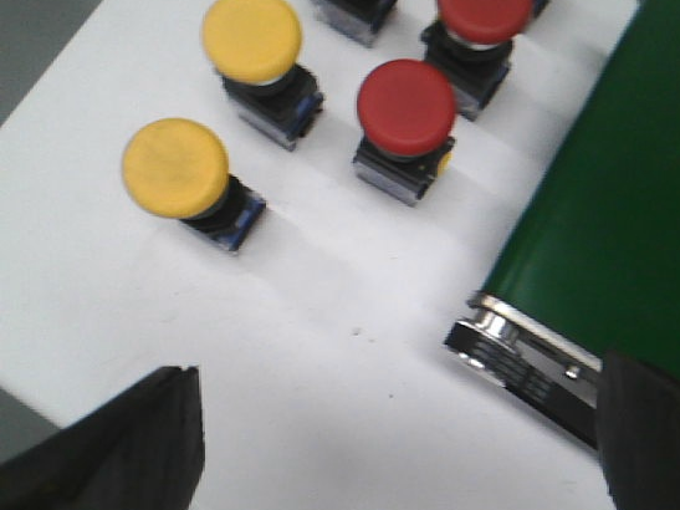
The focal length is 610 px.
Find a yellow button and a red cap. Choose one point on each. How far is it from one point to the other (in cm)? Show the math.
Yellow button: at (250, 29), depth ≈ 23.2 cm
Red cap: at (404, 102), depth ≈ 22.9 cm
Gap across the image ≈ 6.5 cm
Depth gap = 23.2 - 22.9 = 0.3 cm
Distance = sqrt(gap across the image^2 + depth gap^2) = sqrt(6.5^2 + 0.3^2) = 6.5 cm
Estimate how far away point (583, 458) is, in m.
0.282
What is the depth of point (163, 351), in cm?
28.3
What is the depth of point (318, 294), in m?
0.291
